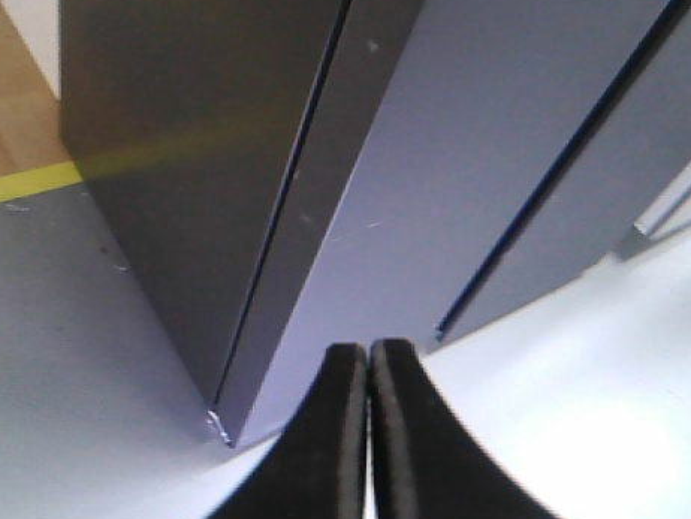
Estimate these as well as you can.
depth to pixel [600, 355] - 1445 mm
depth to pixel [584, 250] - 1349 mm
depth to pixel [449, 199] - 815 mm
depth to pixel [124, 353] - 1211 mm
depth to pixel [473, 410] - 1319 mm
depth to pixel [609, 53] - 734 mm
